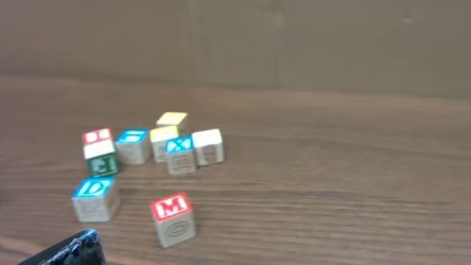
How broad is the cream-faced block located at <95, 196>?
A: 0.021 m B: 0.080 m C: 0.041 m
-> C
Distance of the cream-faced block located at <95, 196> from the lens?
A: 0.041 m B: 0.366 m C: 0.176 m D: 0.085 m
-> B
